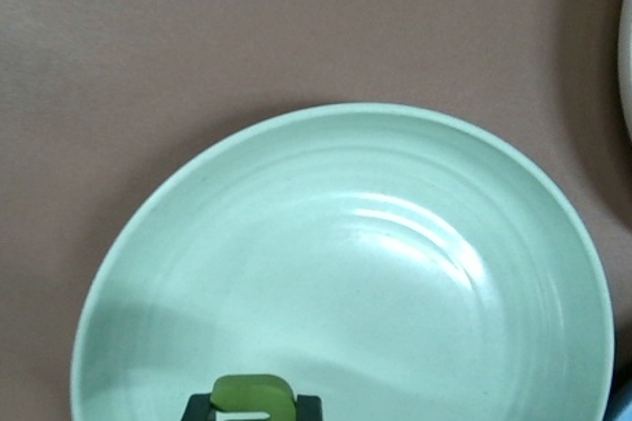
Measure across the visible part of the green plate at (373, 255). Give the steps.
Physical size ~ 19.0 cm
Edges: (97, 274), (612, 336)
Size in the image = sqrt((612 - 97)**2 + (336 - 274)**2) = 519 px
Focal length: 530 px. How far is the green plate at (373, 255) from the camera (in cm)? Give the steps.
Distance = focal length * physical size / size in the image = 530 * 19.0 / 519 = 19.4 cm
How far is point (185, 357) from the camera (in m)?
0.20
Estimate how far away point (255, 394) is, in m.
0.15
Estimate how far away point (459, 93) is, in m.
0.21
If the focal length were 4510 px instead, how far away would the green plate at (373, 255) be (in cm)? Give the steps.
Distance = focal length * physical size / size in the image = 4510 * 19.0 / 519 = 165.1 cm
